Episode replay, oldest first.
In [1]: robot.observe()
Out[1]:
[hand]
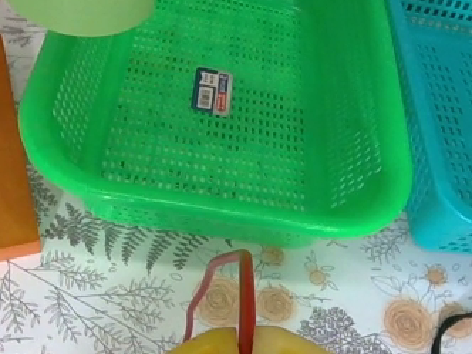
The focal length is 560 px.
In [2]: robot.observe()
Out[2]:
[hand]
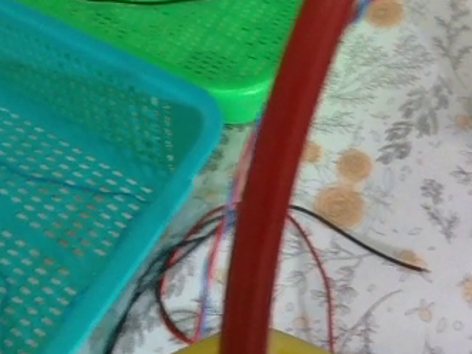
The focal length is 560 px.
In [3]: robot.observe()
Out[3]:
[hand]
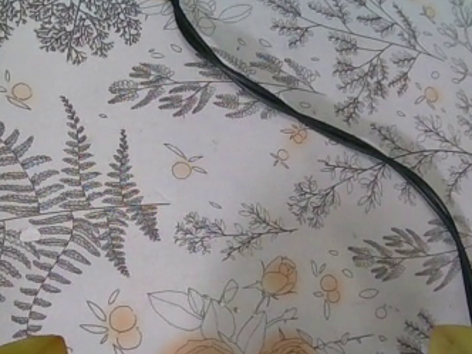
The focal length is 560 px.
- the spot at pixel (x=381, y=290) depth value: 10.8 inches
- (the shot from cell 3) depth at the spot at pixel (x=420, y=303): 11.1 inches
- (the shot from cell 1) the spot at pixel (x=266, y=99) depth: 20.6 inches
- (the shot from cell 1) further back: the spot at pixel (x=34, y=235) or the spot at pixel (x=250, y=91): the spot at pixel (x=250, y=91)
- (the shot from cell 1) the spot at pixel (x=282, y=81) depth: 21.3 inches
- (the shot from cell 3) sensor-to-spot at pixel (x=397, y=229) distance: 11.3 inches
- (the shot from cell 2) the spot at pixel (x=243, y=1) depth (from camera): 21.6 inches
